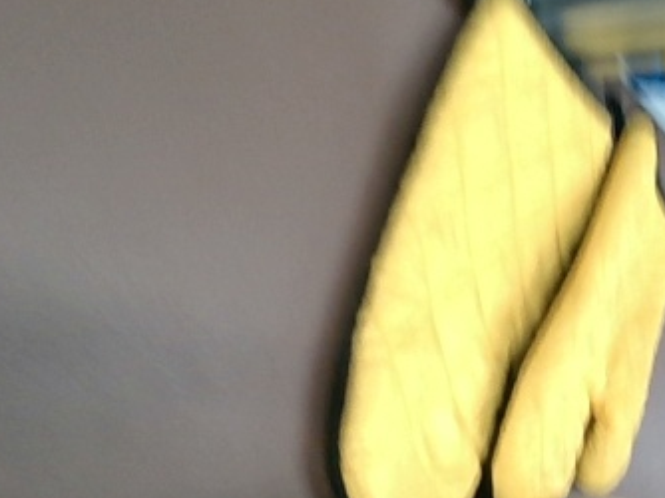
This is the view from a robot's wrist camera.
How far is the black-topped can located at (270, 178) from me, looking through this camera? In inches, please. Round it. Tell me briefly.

I can't find the black-topped can in this picture.

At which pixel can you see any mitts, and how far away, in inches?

(492, 295), 13 inches

